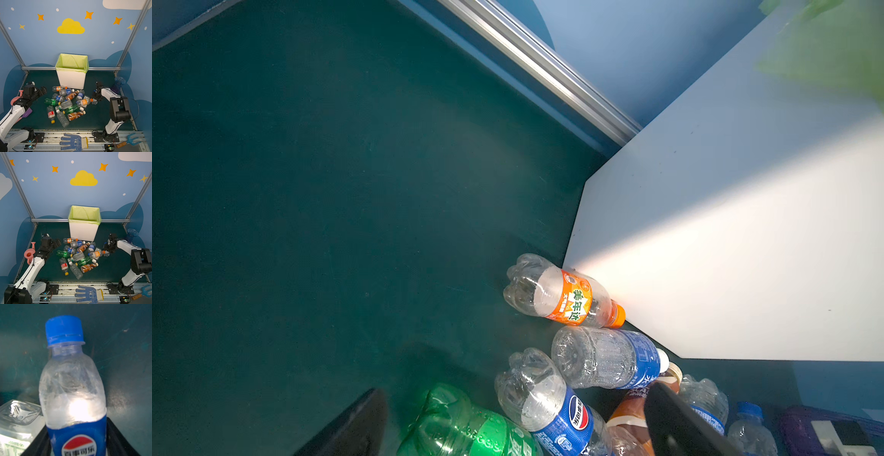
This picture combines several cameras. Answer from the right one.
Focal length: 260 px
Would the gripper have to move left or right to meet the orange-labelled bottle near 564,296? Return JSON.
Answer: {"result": "right"}
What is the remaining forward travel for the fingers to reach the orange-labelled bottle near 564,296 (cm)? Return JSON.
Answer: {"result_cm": 15.0}
